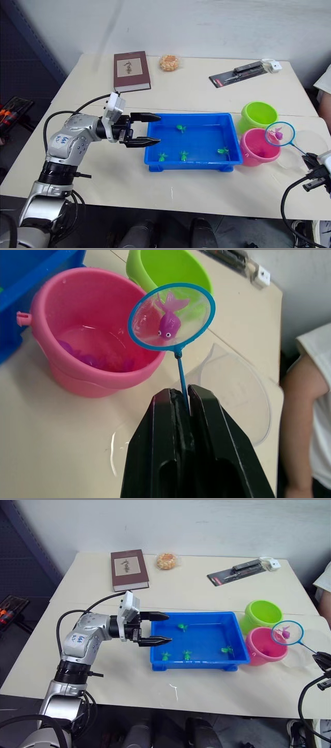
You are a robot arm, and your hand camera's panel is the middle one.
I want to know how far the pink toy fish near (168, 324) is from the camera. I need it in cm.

17.0

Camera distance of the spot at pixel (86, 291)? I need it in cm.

18.9

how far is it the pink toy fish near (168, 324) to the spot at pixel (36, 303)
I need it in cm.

9.9

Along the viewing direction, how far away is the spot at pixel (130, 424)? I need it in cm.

22.4

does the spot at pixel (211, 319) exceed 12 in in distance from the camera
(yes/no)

No.

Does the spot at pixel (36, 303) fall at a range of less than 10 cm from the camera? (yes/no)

No.

